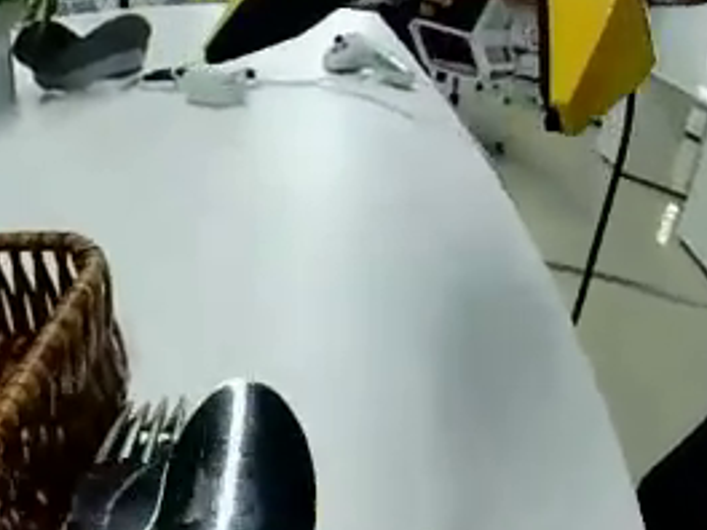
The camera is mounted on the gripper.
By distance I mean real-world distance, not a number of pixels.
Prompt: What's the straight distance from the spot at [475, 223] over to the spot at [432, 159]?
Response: about 10.9 centimetres

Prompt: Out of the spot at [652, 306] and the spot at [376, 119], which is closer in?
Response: the spot at [376, 119]

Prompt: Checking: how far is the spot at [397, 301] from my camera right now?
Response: about 25.7 centimetres

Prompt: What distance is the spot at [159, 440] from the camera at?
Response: about 16.0 centimetres

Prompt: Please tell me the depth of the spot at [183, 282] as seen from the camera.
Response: about 25.0 centimetres

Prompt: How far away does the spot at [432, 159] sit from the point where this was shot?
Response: about 43.6 centimetres

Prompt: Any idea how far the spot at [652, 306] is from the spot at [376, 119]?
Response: about 175.4 centimetres

